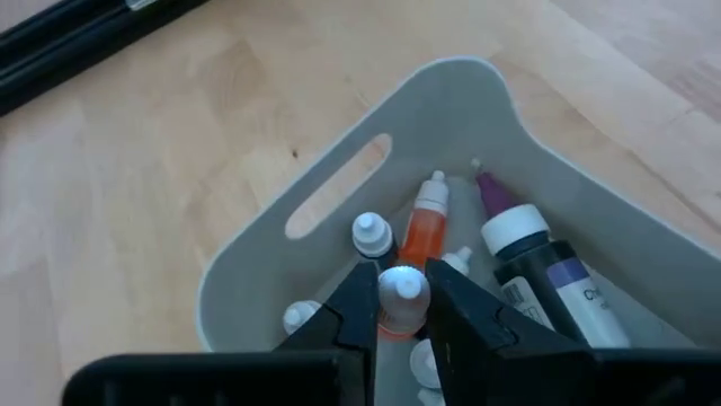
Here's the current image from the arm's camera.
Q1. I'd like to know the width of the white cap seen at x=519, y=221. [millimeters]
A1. Around 14 mm.

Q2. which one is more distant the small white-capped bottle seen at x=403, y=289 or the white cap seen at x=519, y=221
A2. The white cap.

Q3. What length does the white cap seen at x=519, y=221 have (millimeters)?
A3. Around 26 mm.

